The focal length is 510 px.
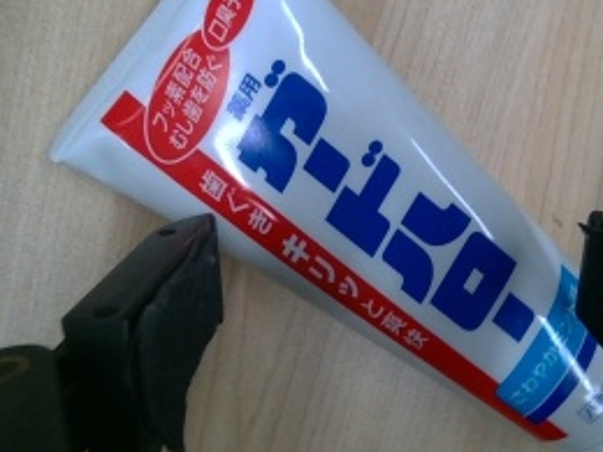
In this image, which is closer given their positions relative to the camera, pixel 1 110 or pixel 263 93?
pixel 263 93

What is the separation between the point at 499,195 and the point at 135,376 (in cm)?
7.6

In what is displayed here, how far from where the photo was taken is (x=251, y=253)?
0.109 m

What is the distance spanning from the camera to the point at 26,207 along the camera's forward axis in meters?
0.112

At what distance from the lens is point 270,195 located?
9.2 cm

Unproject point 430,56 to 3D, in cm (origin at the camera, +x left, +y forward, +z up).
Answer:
(-3.2, 11.9, 4.1)

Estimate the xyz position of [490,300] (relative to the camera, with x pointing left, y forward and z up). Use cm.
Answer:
(-3.9, 10.2, -1.6)

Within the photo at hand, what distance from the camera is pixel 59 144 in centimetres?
10.8

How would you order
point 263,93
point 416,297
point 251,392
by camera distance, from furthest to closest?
point 251,392
point 416,297
point 263,93

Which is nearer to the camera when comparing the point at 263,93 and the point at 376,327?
the point at 263,93

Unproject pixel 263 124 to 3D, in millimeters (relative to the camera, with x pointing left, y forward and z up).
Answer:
(6, 86, 17)

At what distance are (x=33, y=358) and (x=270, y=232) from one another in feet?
0.166

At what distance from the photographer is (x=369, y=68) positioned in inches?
3.53

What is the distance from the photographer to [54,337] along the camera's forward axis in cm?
11.9

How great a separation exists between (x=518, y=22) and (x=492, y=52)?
0.010 m

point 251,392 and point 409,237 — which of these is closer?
point 409,237

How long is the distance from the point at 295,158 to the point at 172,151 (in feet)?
0.069

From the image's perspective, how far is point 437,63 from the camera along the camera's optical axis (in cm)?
12.0

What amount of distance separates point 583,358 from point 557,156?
56 millimetres

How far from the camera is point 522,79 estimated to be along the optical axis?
12.4 centimetres

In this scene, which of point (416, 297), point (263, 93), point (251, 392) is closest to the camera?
point (263, 93)

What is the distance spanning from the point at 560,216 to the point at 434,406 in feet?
0.211

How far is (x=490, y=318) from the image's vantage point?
114mm
